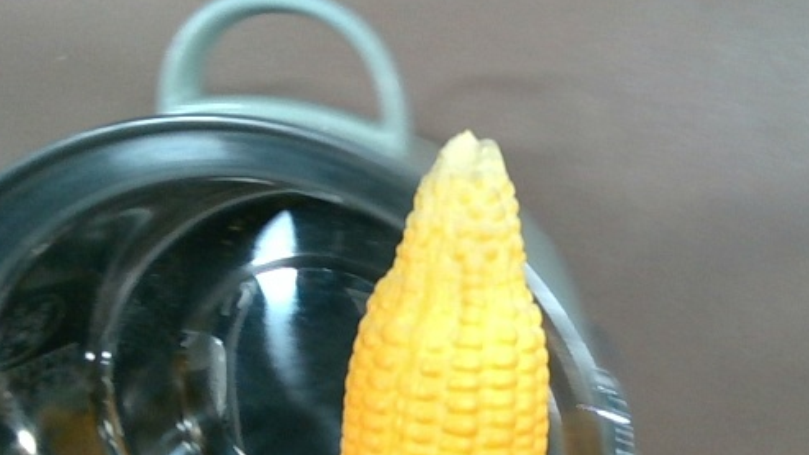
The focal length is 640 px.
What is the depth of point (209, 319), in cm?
28.4
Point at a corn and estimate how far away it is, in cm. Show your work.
Pixel: (445, 437)
Edges: (345, 408), (547, 421)
Size in pixels = √((547 - 345)² + (421 - 408)²) = 202 px
Actual size ≈ 4.1 cm
Distance = focal length · actual size / size in pixels = 640 · 4.1 / 202 = 13.0 cm
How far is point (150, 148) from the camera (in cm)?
17.1
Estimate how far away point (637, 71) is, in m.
0.289
